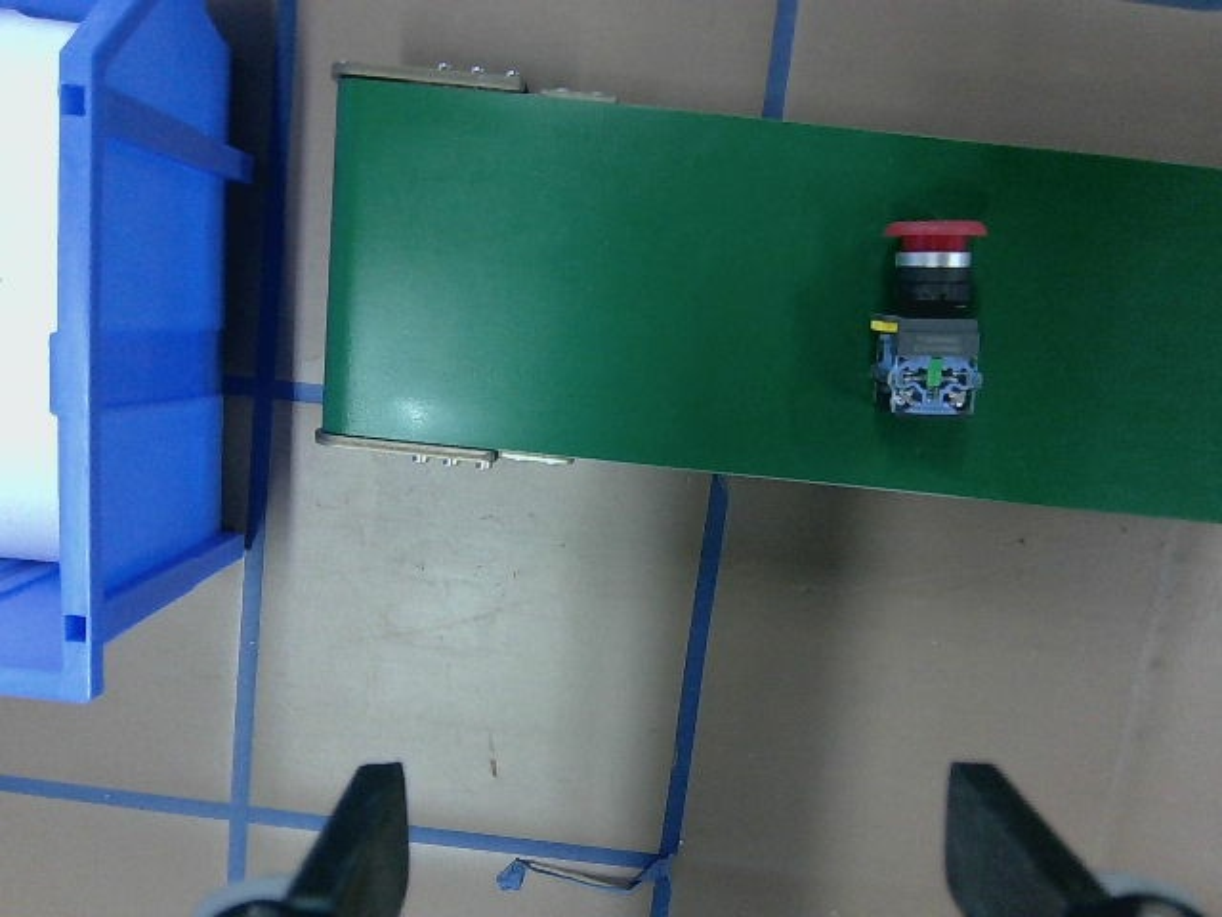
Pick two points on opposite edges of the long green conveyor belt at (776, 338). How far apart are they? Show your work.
Actual size ≈ 14.8 cm
Endpoints: (763, 474), (798, 124)
Apparent size = √((798 - 763)² + (474 - 124)²) = 352 px
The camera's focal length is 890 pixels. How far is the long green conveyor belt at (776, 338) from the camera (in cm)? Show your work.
Distance from the camera = focal length · actual size / apparent size = 890 · 14.8 / 352 = 37.4 cm
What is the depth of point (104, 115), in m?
0.311
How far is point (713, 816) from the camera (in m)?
0.489
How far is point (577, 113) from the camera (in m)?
0.369
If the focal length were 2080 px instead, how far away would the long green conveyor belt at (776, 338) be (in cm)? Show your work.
Distance from the camera = focal length · actual size / apparent size = 2080 · 14.8 / 352 = 87.5 cm
